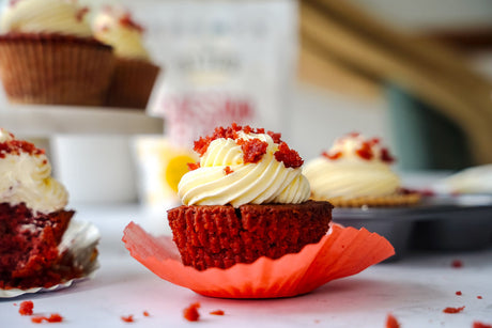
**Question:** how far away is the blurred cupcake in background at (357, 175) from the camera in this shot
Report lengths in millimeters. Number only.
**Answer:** 457

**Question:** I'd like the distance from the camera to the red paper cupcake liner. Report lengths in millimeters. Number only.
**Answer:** 325

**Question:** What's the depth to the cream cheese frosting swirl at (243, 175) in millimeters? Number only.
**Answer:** 345

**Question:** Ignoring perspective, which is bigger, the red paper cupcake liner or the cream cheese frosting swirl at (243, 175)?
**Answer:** red paper cupcake liner

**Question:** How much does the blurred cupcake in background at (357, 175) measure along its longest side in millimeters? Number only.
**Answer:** 64

